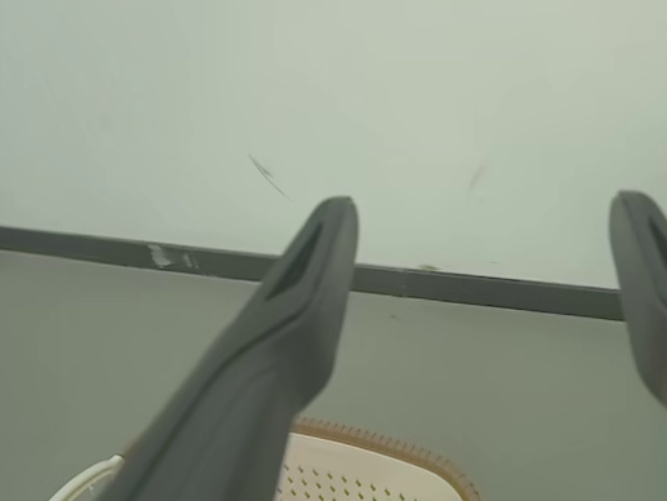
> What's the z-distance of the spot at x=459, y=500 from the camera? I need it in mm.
439 mm.
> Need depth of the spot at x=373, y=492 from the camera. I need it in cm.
50.6 cm.
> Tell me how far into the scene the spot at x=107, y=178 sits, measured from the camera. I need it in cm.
87.4 cm.
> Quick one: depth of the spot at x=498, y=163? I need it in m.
0.632 m.
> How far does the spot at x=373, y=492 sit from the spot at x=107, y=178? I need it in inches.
22.1 in.
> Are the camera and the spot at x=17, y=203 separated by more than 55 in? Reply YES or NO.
NO.
